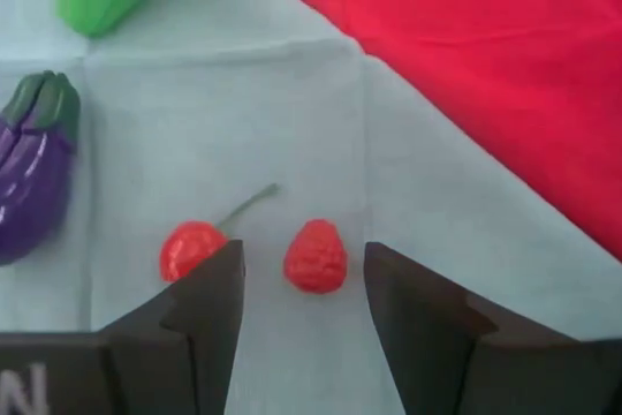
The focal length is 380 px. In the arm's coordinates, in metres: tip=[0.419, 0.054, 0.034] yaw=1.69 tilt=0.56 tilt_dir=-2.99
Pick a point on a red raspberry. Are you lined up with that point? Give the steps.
Red raspberry: pixel (313, 266)
Spot straight below the gripper: (300, 271)
Error right in the image: about 0.004 m
Error up in the image: about 0.002 m
Image right, in the arm's axes = (cos(yaw), sin(yaw)) = (cos(1.69), sin(1.69)) = (-0.119, 0.993)
Image up, in the arm's axes = (-sin(yaw), cos(yaw)) = (-0.993, -0.119)
Move = error right * image right + error up * image up = 0.004 * (-0.119, 0.993) + 0.002 * (-0.993, -0.119) = (-0.002, 0.004) m
Goal = tip + move = (0.419, 0.054) + (-0.002, 0.004) = (0.417, 0.058) m
Distance to move = sqrt((-0.002)^2 + 0.004^2) = 0.004 m
Lined up (within 0.02 m)? 0.004 < 0.02, so yes
